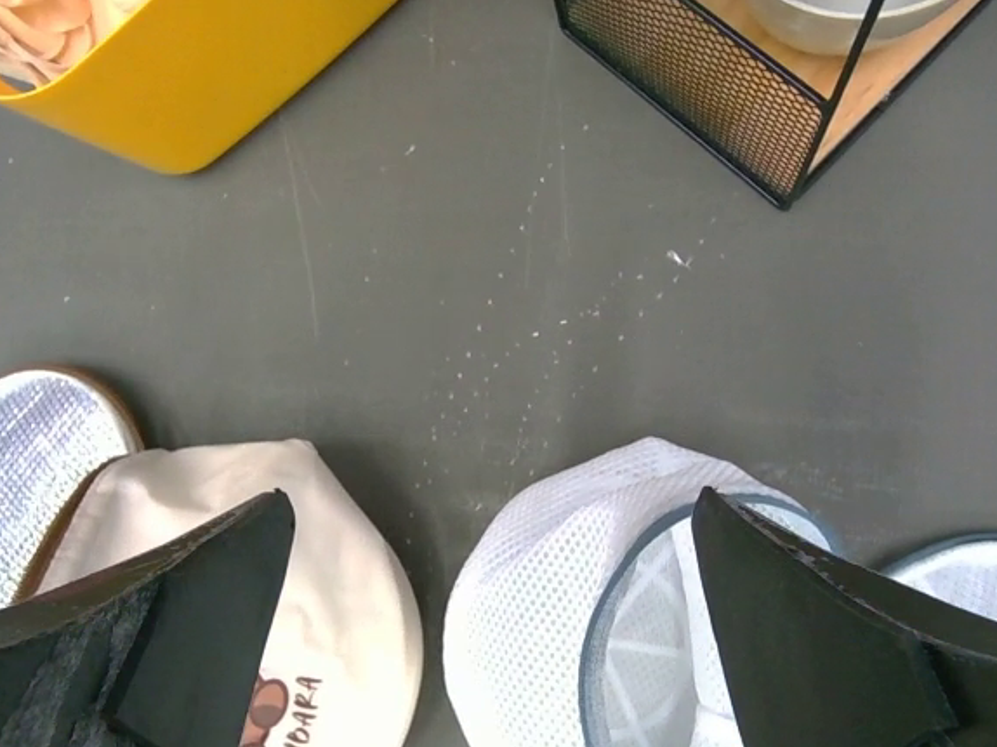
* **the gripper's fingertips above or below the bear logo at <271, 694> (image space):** Above
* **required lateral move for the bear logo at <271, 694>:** Left
